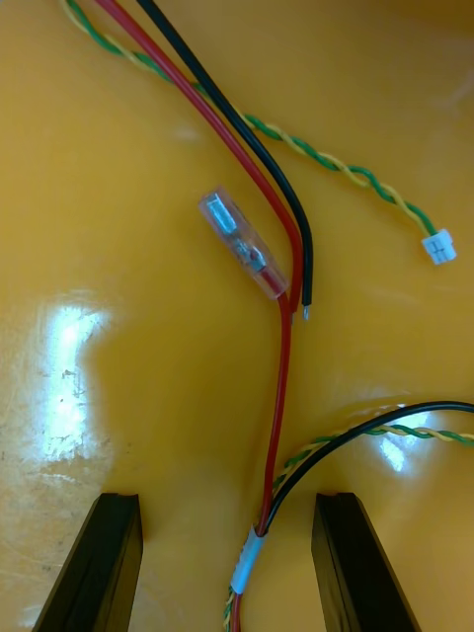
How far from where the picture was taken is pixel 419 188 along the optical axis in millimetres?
74

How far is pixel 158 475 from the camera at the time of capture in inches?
3.80

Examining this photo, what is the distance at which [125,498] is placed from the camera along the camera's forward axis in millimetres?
97

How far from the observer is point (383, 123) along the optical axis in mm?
70

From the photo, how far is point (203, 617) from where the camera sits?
4.55 inches

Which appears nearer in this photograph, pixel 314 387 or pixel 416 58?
pixel 416 58

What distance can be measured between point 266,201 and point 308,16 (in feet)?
0.10

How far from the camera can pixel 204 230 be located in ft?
0.25

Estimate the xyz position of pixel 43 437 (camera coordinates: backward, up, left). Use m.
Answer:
(-0.092, -0.029, 0.044)

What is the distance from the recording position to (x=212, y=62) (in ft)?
0.21

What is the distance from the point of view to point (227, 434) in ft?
0.30

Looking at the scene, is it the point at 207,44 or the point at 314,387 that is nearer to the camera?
the point at 207,44

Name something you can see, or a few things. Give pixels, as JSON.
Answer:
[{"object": "red-and-black cable", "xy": [280, 394]}]

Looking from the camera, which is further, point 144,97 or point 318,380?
point 318,380

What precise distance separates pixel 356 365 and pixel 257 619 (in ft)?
0.29

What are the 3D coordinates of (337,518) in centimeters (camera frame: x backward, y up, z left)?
(-8.9, -4.7, -2.5)

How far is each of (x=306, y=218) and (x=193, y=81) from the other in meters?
0.03

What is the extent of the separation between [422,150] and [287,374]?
5.2 cm
